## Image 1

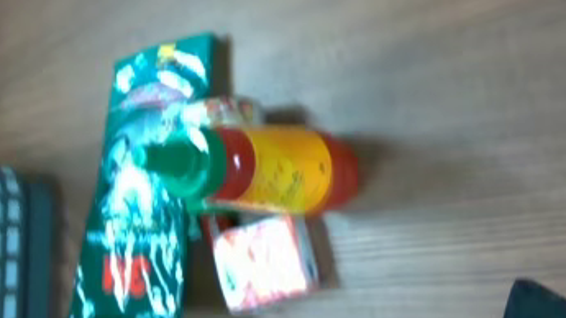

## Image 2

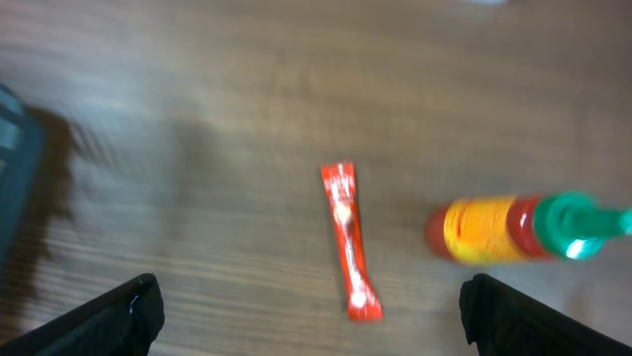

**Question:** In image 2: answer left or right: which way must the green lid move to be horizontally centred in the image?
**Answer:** left

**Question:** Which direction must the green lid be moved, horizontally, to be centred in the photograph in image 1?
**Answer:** right

